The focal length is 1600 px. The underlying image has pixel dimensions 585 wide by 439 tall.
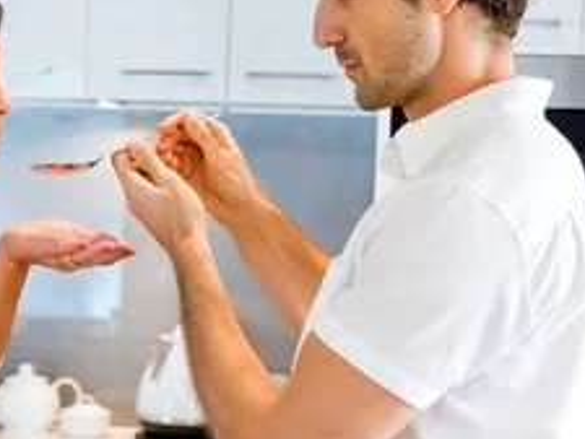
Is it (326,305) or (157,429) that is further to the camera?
(157,429)

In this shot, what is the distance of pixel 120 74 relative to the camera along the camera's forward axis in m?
3.18

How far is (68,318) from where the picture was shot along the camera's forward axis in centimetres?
361

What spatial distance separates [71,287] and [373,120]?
2.54 ft

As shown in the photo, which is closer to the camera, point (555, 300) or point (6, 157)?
point (555, 300)

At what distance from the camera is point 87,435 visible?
3263mm

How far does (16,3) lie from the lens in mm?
3200

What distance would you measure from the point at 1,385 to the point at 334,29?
1.95 m

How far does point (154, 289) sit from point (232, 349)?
2023mm

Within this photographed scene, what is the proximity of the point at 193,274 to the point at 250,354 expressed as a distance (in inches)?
4.6

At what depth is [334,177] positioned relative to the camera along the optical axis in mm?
3516

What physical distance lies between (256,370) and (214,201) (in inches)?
19.5

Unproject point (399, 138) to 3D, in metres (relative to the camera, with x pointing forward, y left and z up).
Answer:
(1.66, -0.11, 0.08)

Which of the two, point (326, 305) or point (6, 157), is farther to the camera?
point (6, 157)

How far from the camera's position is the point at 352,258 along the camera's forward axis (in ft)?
5.08

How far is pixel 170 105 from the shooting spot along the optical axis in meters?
3.27

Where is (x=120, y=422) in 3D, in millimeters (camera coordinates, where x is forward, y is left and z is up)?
(3552, 383, -453)

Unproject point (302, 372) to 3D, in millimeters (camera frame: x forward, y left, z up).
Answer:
(1477, -9, -141)

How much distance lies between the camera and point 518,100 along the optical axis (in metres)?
1.58

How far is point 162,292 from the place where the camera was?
11.8 ft

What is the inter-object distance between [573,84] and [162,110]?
928 millimetres
